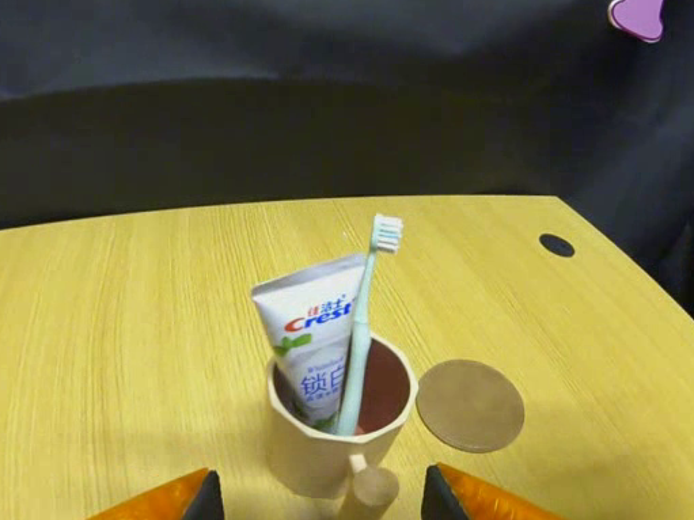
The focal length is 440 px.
* **camera depth of the spot at (603, 224):** 67.6 cm
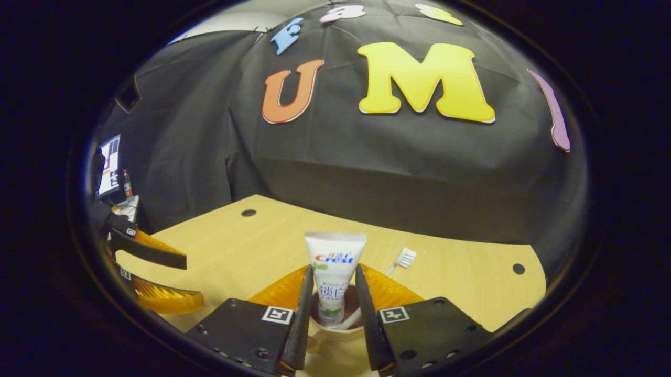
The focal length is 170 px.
* **camera depth of the spot at (428, 216):** 43.2 cm
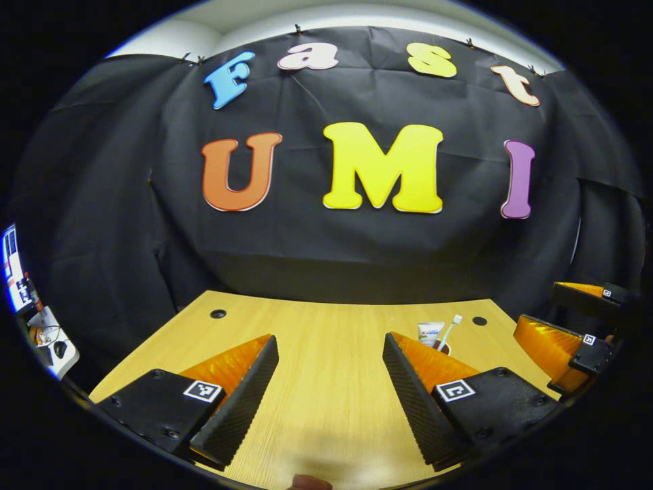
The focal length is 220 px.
* **camera depth of the spot at (432, 141):** 28.4 cm
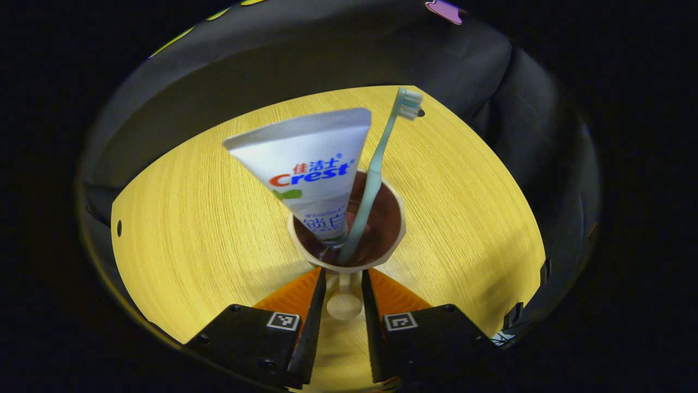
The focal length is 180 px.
* **camera depth of the spot at (433, 317):** 5.9 cm
